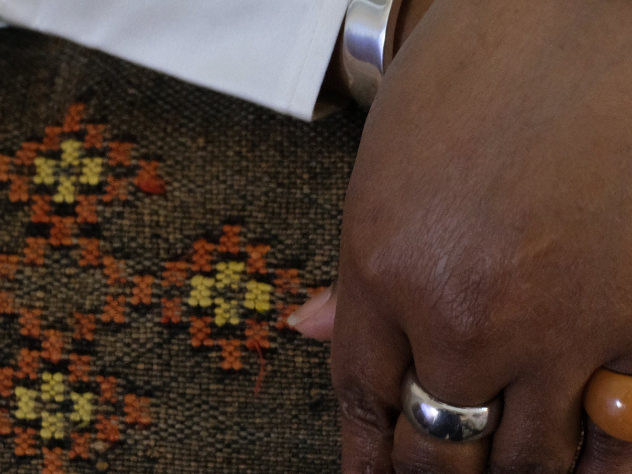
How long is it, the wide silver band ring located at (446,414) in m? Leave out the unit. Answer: 0.022
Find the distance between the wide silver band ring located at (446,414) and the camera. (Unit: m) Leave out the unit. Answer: 0.308
